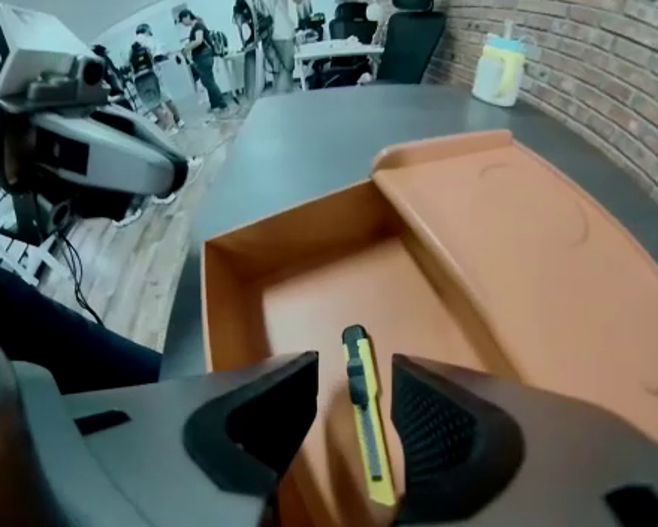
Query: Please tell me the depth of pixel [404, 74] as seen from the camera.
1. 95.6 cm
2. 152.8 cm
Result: 1.
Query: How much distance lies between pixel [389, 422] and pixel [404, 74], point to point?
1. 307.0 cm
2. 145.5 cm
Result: 2.
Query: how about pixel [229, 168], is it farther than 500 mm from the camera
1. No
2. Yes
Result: 1.
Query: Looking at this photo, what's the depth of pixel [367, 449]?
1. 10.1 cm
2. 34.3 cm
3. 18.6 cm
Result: 1.
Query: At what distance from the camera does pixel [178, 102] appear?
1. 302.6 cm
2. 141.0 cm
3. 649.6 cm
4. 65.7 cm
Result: 1.
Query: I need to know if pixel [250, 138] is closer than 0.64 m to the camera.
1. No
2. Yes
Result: 2.
